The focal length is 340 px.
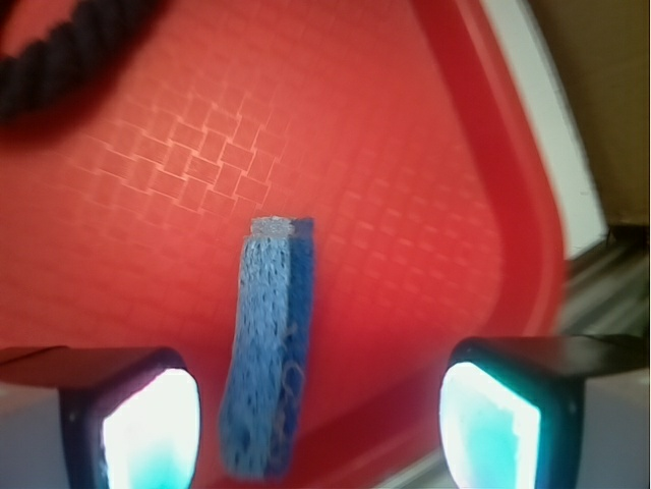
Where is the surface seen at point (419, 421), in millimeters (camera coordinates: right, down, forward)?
(38, 60, 114)

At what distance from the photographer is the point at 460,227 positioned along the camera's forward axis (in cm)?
12.8

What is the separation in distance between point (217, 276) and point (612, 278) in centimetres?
17.7

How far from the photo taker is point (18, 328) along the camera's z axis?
9.8 centimetres

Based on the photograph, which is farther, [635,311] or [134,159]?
[635,311]

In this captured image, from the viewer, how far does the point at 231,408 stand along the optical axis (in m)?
0.089

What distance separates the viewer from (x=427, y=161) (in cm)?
12.4

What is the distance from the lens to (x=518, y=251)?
126mm

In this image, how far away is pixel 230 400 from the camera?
8.9 centimetres

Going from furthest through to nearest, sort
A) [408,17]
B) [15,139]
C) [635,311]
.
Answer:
[635,311], [408,17], [15,139]

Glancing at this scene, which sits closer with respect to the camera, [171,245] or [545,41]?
[171,245]

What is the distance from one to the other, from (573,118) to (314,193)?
132 millimetres

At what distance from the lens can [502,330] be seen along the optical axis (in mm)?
126

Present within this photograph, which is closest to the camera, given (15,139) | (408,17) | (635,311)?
(15,139)

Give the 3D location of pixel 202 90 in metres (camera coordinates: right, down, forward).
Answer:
(-0.035, -0.052, 0.107)

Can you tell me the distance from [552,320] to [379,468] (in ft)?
0.273

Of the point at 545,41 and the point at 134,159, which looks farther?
the point at 545,41

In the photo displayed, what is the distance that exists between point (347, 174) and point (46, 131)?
9.8 cm

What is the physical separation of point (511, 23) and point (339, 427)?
0.595 ft

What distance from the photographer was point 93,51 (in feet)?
0.297

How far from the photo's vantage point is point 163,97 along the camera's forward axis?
0.343ft

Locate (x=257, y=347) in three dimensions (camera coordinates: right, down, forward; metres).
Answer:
(-0.014, 0.026, 0.089)

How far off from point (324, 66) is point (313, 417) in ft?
0.406
